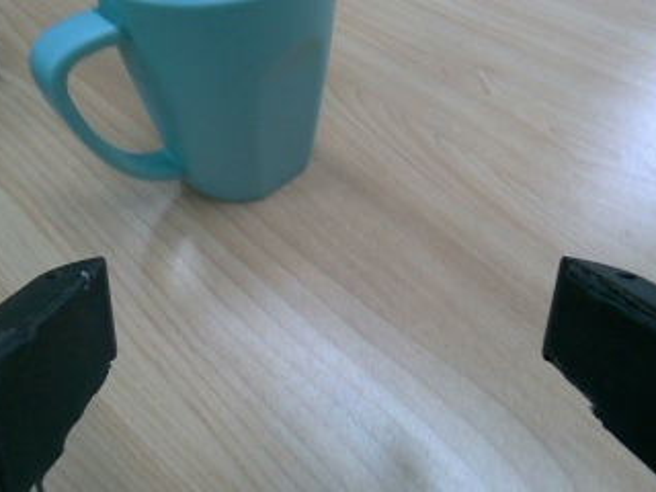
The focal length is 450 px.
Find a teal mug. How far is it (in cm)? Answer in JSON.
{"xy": [224, 56], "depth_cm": 14.1}
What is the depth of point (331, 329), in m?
0.179
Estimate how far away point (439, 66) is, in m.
0.266
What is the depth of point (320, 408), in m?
0.162
